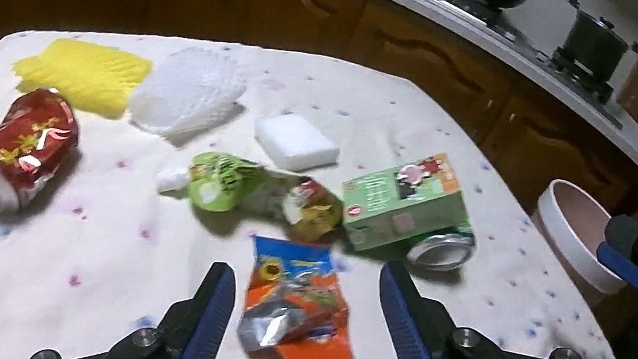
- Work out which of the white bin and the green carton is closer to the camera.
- the green carton
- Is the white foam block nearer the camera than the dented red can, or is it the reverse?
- the dented red can
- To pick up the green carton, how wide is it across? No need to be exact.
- ~52 millimetres
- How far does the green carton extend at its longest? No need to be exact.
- ~84 millimetres
